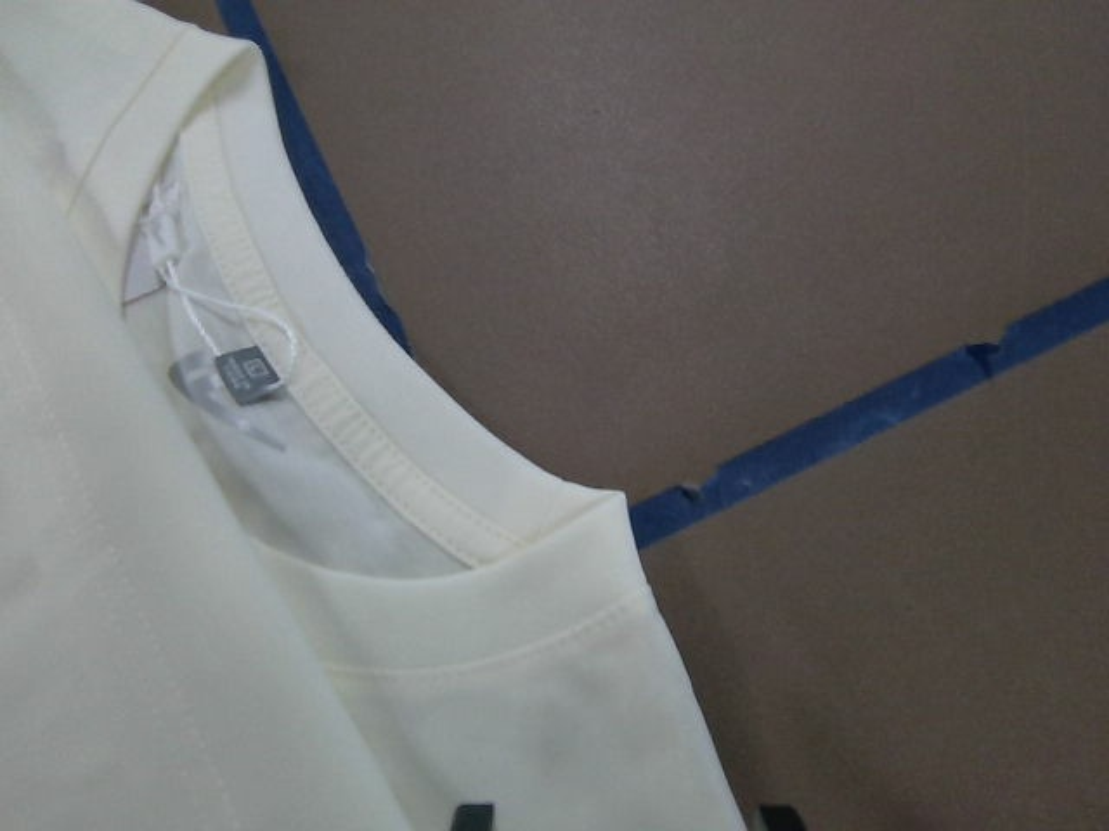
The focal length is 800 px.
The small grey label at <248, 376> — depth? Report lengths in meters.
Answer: Close to 0.207 m.
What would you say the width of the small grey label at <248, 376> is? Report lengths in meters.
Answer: Looks like 0.012 m.
